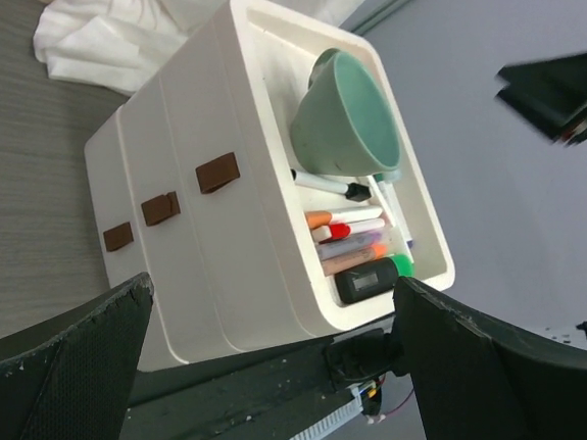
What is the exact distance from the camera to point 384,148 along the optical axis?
320 mm

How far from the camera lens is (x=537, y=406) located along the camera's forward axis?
0.068m

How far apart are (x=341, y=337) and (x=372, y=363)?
6.5 cm

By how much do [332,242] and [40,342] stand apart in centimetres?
23.2

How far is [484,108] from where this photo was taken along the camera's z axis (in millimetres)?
882

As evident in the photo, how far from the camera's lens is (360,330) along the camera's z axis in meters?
0.672

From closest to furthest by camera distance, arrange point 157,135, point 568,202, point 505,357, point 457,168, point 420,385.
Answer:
point 505,357
point 420,385
point 157,135
point 568,202
point 457,168

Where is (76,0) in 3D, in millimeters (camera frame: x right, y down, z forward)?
(-241, -243, 442)

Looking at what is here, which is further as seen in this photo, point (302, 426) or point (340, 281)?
point (302, 426)

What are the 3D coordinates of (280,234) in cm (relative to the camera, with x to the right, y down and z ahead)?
(-0.9, 1.0, 27.2)

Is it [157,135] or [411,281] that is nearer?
[411,281]

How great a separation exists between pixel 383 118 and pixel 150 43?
1.118ft

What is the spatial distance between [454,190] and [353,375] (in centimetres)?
50.0

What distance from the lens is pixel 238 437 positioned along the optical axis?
463 millimetres

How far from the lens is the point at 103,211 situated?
0.412 metres

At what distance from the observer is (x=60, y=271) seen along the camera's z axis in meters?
0.380

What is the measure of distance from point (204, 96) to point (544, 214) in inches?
29.78

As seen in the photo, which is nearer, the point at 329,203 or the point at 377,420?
the point at 329,203

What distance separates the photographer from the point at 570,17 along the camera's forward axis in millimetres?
789

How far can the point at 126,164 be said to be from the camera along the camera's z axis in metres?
0.386

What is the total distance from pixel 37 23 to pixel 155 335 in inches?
14.85

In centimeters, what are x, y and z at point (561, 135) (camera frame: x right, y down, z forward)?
(28.0, -8.8, 42.1)

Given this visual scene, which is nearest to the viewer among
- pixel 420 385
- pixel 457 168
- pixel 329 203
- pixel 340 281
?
pixel 420 385
